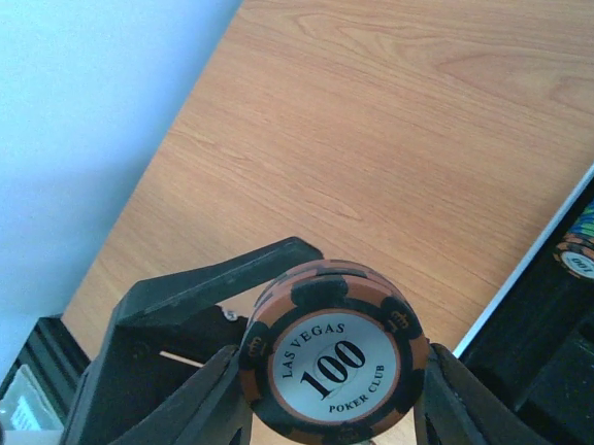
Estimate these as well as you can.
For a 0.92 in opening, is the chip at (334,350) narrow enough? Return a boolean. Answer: false
